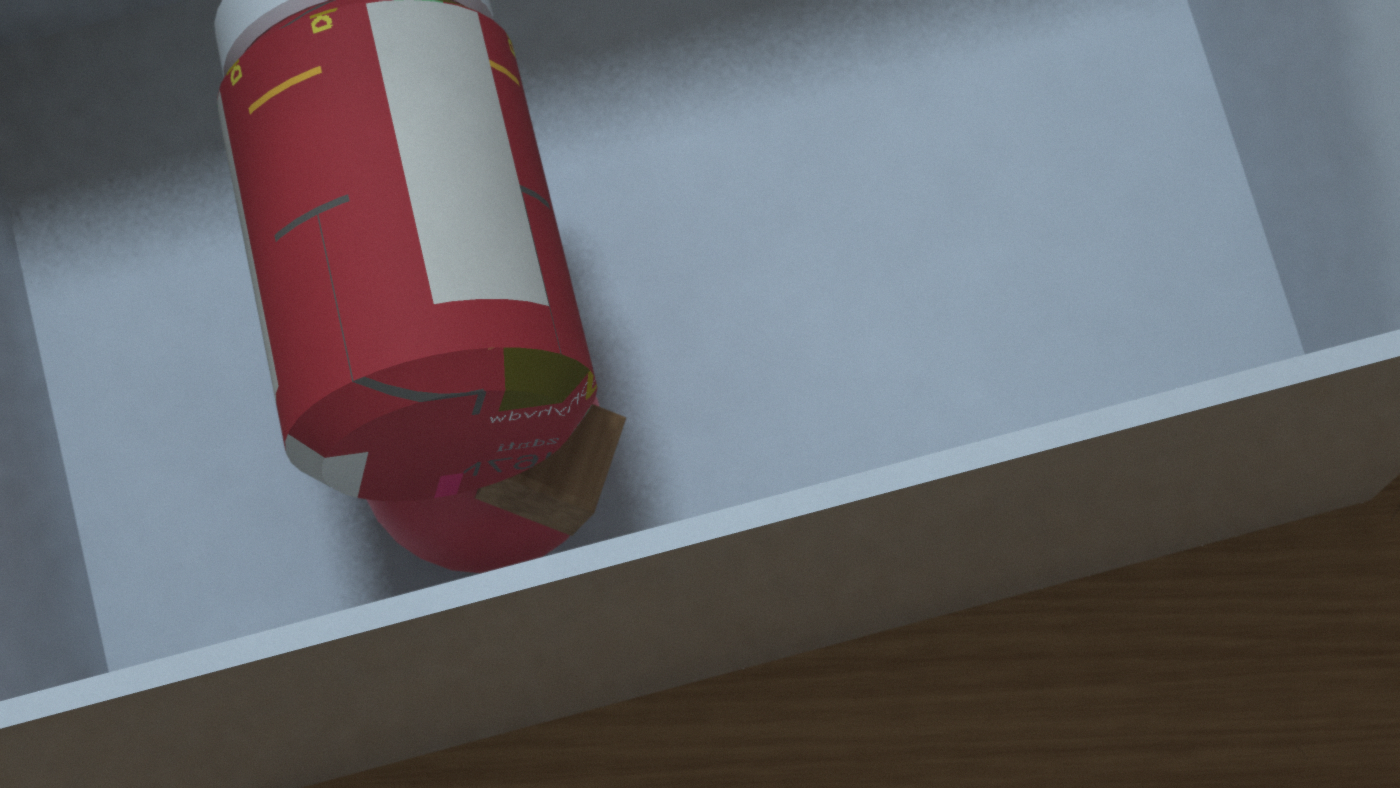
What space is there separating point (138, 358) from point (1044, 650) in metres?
0.23

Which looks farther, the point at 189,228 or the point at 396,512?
the point at 189,228

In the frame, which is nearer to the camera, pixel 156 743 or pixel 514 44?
pixel 156 743

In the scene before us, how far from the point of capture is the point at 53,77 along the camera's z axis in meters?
0.67

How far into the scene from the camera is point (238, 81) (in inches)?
21.35

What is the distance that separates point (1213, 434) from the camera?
50.0cm

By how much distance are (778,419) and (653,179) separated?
0.07 metres

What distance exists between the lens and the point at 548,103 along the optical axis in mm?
664

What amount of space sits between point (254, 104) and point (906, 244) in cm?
18.2

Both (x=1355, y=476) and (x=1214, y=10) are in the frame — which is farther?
(x=1214, y=10)

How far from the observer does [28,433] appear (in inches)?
24.10

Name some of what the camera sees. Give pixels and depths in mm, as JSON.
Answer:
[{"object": "jar", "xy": [399, 243], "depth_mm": 514}]

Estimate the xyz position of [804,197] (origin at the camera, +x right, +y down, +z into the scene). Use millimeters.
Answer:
(25, -47, 657)

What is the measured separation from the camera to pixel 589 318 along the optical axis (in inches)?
25.62

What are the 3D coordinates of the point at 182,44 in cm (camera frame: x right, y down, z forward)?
(-12.7, -8.6, 66.9)

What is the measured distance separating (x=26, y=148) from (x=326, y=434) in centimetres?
18.7

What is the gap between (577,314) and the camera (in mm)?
535

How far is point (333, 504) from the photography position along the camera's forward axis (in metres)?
0.64
